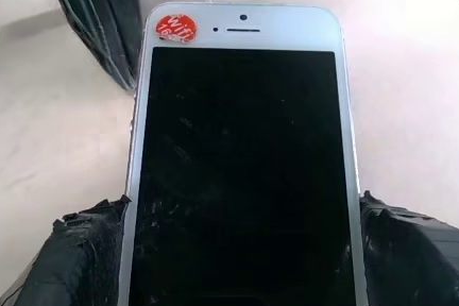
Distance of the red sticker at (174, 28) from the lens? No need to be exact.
approx. 13 cm

